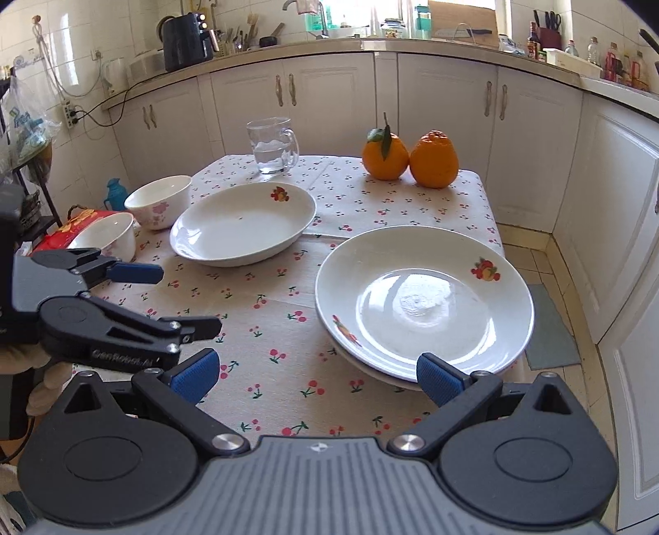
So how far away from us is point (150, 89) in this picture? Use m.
1.189 m
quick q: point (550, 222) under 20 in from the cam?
no
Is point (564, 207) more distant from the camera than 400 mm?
yes
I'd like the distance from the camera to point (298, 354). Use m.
0.239 m
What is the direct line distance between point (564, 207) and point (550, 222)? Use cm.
11.4 cm
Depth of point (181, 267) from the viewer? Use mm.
342 mm
